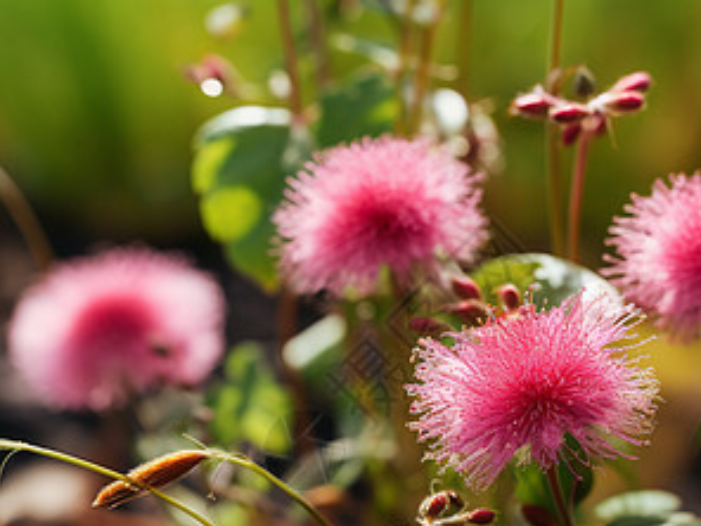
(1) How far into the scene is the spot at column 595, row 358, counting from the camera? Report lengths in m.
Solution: Close to 0.193 meters.
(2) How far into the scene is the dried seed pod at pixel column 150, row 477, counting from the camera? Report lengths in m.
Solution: Close to 0.187 meters.
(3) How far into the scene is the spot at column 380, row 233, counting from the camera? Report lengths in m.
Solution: Close to 0.226 meters.
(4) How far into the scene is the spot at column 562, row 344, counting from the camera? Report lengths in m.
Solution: Close to 0.195 meters.
